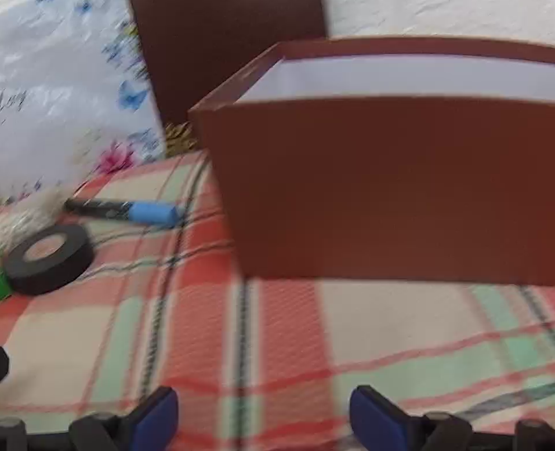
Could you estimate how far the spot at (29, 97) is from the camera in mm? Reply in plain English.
Maybe 441mm.
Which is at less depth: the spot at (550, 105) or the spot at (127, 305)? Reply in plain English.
I'd say the spot at (550, 105).
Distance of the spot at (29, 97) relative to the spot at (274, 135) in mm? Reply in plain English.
401mm or so.
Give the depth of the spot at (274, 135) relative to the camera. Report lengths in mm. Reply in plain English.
193mm.
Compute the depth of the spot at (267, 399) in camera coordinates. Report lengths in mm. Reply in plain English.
The spot at (267, 399) sits about 167mm away.
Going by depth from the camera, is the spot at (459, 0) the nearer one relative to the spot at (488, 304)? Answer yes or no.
No
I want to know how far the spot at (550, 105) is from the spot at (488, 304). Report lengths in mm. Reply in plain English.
~103mm
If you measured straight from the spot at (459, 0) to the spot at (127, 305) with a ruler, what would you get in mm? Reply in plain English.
roughly 488mm
